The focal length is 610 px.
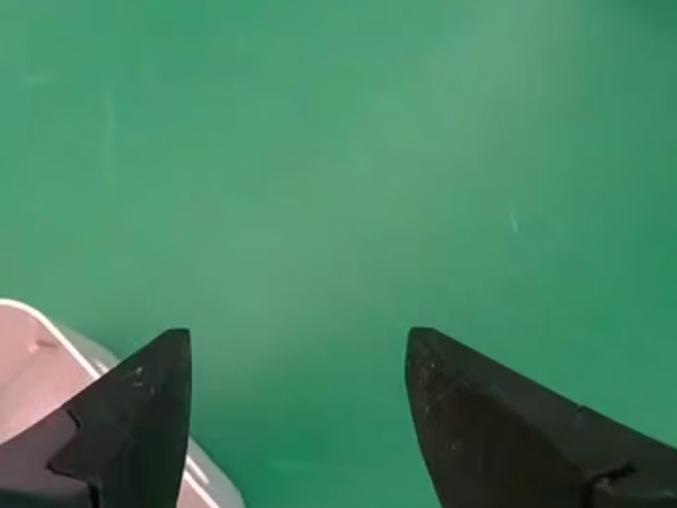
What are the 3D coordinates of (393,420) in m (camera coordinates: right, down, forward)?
(0.023, 0.073, 0.274)

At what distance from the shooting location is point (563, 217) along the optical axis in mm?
297

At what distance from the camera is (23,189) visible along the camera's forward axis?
27.7 cm

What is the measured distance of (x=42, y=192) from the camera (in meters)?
0.277

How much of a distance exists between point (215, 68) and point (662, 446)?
0.881 ft

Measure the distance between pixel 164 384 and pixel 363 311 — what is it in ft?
0.666

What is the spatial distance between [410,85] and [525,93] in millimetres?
54

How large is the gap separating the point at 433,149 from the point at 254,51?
0.099m

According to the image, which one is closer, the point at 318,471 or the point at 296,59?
the point at 318,471

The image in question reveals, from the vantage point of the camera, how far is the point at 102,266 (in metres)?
0.274

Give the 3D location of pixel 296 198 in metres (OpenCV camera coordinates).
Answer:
(-0.021, -0.026, 0.288)

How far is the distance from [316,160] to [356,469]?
0.463 ft

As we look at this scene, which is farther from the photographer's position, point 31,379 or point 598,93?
point 598,93

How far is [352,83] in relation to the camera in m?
0.300

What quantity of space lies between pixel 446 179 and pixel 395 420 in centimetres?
11.3

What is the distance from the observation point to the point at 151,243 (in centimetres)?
27.8

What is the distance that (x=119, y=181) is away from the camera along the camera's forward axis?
282 millimetres

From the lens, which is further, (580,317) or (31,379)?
(580,317)

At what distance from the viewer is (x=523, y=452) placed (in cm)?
7.3

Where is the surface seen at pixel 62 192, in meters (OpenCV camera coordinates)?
(-0.133, -0.030, 0.278)

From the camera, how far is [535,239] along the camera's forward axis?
0.294 metres
